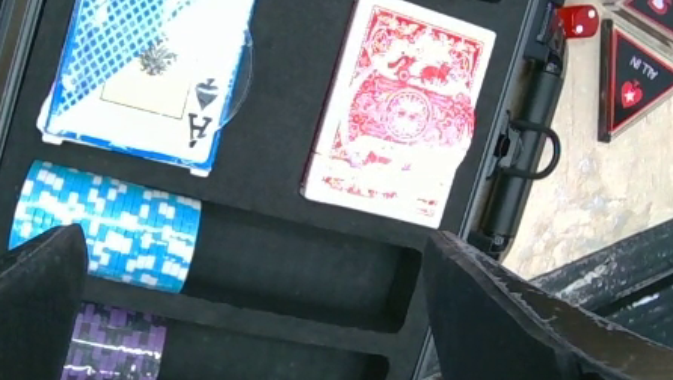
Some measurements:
How far off is point x=337, y=136 from point x=249, y=79 (centimetres)? A rough figure will do.
5 cm

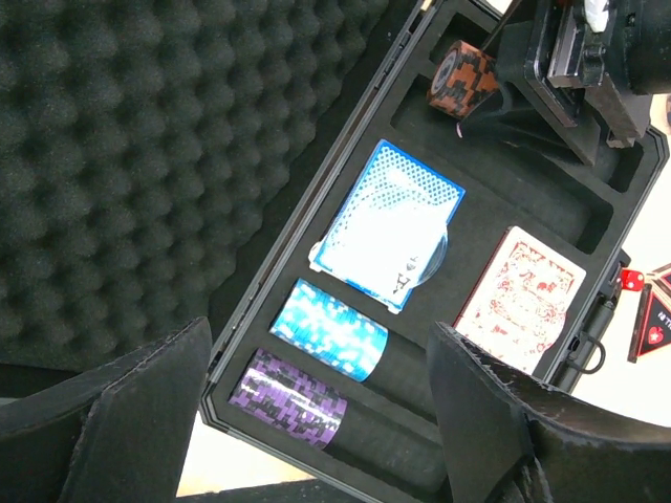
How far off is point x=254, y=39 from point x=448, y=223?
a) 16 cm b) 28 cm
a)

